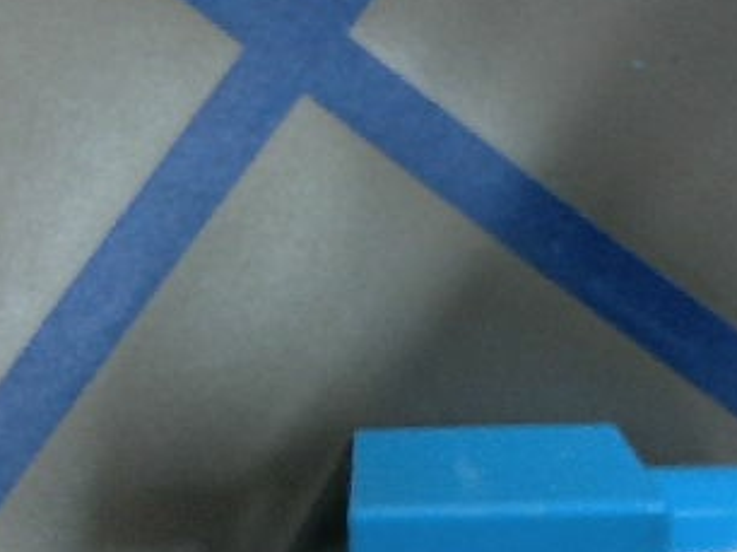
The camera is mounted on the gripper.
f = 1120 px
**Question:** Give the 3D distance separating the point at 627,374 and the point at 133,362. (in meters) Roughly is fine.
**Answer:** They're about 0.07 m apart.

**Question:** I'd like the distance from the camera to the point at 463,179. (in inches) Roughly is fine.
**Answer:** Somewhere near 6 in.

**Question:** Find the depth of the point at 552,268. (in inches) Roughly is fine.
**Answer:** Roughly 6 in from the viewpoint.

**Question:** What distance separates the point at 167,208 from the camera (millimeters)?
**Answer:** 157 mm from the camera.

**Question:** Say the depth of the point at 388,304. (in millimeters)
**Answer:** Approximately 159 mm.

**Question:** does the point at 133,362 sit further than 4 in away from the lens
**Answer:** Yep

